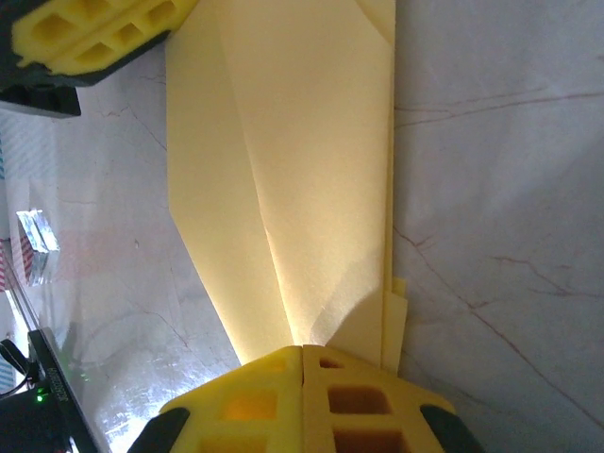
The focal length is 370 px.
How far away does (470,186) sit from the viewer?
63mm

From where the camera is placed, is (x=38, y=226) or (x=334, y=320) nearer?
(x=334, y=320)

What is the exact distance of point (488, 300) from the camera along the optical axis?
0.064 meters

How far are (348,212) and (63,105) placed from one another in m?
0.124

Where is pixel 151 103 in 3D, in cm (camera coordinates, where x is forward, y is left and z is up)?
(14.4, 5.7, 4.9)

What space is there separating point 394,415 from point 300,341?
3.7 cm

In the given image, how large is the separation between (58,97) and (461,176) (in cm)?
14.3

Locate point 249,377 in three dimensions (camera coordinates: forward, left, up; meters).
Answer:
(0.074, 0.010, -0.030)

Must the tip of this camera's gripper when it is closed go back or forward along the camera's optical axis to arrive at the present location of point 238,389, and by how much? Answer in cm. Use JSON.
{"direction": "back", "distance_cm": 2.2}

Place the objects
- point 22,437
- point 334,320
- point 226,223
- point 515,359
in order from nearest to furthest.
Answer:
point 515,359 < point 334,320 < point 226,223 < point 22,437

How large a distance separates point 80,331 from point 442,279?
0.271 meters

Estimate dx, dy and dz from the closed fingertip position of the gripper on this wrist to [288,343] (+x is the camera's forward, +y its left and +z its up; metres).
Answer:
(0.006, 0.004, 0.004)

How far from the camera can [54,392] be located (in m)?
0.314

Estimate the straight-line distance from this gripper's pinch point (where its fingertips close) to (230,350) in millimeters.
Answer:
40

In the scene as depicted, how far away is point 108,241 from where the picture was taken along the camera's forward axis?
0.197m

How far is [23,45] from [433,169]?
3.93 inches

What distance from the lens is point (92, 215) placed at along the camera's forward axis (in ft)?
0.691

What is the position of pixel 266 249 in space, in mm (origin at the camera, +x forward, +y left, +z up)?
(101, 8, -6)

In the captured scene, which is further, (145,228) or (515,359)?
(145,228)

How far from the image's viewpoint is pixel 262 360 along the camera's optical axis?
0.082 meters

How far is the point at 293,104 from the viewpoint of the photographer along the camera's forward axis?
86 mm

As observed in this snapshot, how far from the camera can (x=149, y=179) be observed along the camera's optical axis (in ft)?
0.500

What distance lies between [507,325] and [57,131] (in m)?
0.281

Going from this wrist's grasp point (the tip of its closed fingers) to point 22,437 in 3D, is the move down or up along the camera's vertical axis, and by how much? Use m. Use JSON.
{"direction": "down", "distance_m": 0.126}

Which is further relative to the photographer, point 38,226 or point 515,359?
point 38,226

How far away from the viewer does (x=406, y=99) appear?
0.229 ft

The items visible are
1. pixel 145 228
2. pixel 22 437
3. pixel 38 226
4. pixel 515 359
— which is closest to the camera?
pixel 515 359
